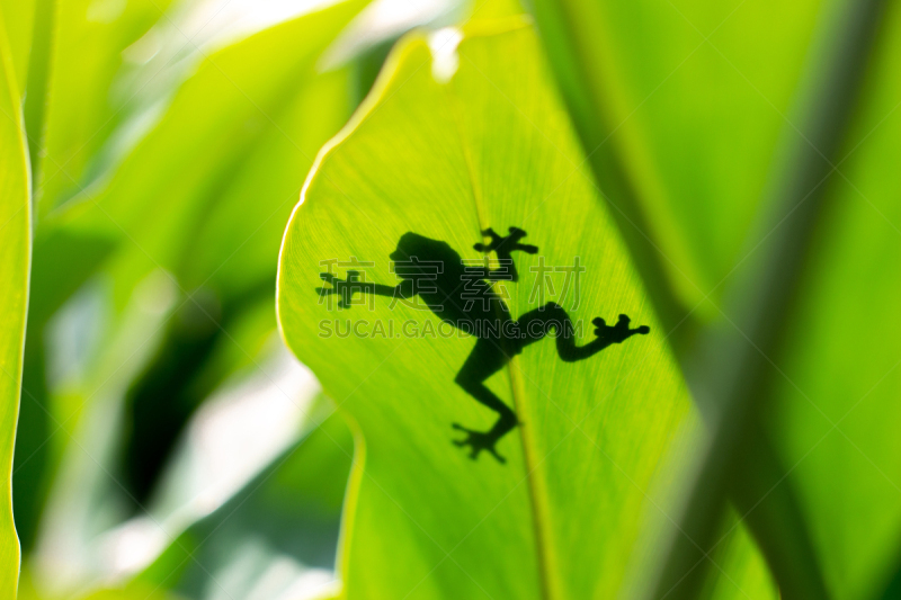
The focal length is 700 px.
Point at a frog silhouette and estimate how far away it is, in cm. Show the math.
Location: (479, 315)
Edges: (323, 272), (585, 358)
Size in pixels = √((585 - 323)² + (358 - 272)²) = 276 px
Actual size ≈ 7.0 cm
Depth = focal length · actual size / size in pixels = 700 · 7.0 / 276 = 17.8 cm
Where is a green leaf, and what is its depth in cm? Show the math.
Location: (412, 377)
Edges: (417, 39), (534, 593)
Size in pixels = √((534 - 417)² + (593 - 39)²) = 566 px
Actual size ≈ 14.5 cm
Depth = focal length · actual size / size in pixels = 700 · 14.5 / 566 = 17.9 cm
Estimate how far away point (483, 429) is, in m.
0.19
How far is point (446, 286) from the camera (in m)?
0.18
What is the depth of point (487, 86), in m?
0.15
